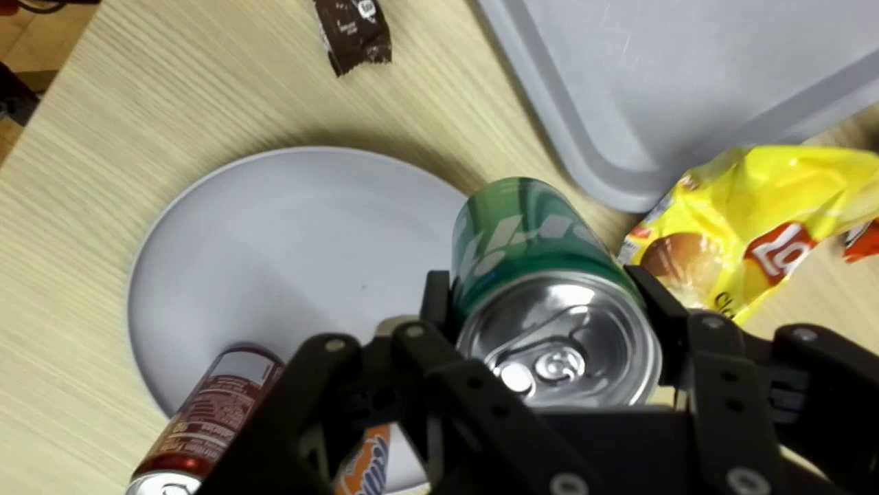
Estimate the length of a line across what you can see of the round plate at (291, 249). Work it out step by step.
Real span ~ 22.4 cm
Opposite edges: (128, 316), (460, 192)
Apparent span = sqrt((460 - 128)**2 + (316 - 192)**2) = 354 px
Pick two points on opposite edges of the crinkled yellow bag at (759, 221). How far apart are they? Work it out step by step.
Real span ~ 6.7 cm
Opposite edges: (712, 160), (795, 267)
Apparent span = sqrt((795 - 712)**2 + (267 - 160)**2) = 135 px
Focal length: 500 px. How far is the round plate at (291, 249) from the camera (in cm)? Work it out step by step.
Distance from the camera = focal length * real span / apparent span = 500 * 22.4 / 354 = 31.6 cm
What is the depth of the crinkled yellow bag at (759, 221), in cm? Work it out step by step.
Distance from the camera = focal length * real span / apparent span = 500 * 6.7 / 135 = 24.8 cm
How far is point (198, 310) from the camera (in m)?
0.327
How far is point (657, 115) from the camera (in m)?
0.284
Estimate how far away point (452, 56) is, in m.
0.273
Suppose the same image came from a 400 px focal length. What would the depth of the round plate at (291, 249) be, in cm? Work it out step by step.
Distance from the camera = focal length * real span / apparent span = 400 * 22.4 / 354 = 25.3 cm
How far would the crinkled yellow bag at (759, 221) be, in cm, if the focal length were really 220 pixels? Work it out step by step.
Distance from the camera = focal length * real span / apparent span = 220 * 6.7 / 135 = 10.9 cm
